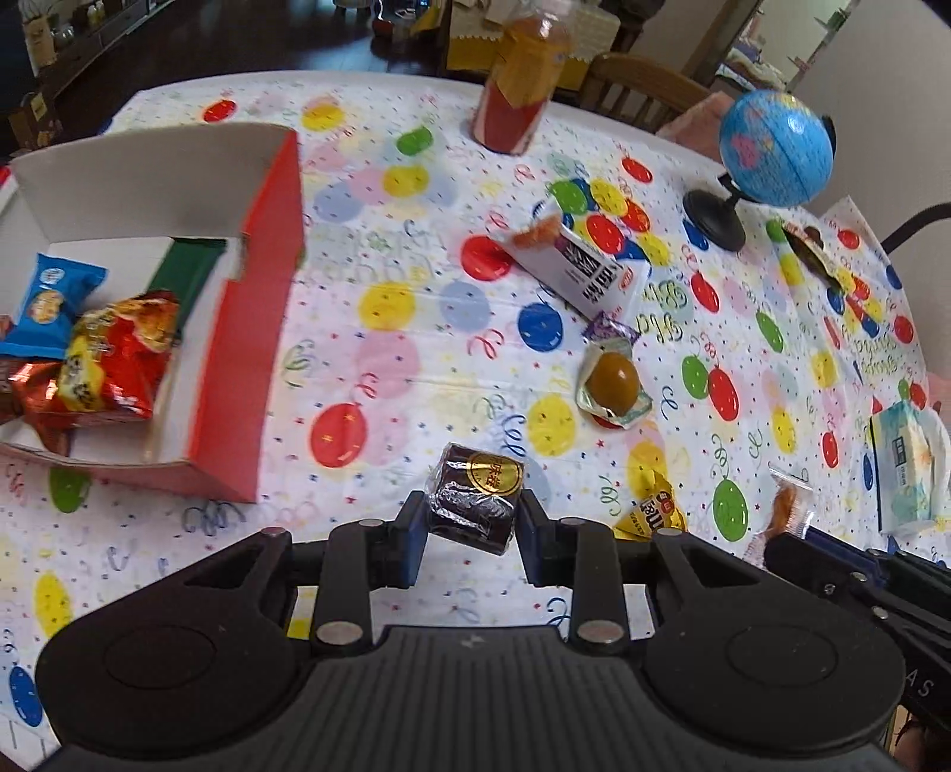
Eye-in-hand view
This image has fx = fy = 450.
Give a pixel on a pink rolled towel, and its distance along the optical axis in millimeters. can't see any pink rolled towel
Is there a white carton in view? yes
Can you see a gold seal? yes
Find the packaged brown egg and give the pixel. (614, 380)
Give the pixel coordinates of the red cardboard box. (251, 331)
